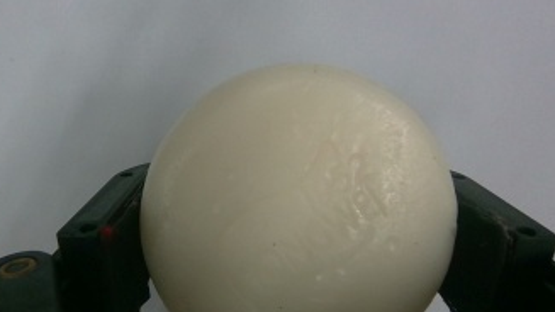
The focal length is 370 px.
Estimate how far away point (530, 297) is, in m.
0.07
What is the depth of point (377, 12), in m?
0.13
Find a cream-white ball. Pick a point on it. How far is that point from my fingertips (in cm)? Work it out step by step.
Where the fingertips would meet: at (284, 201), depth ≈ 11.4 cm
Cream-white ball: at (301, 206), depth ≈ 6.7 cm
Forward = object depth − fingertip depth = 6.7 − 11.4 = -4.7 cm
Right of the fingertips ≈ -0.1 cm
Down from the fingertips ≈ -0.2 cm
Total distance = √(forward² + right² + down²) = √((-4.7)² + (-0.1)² + (-0.2)²) = 4.7 cm
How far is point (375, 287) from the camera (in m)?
0.07
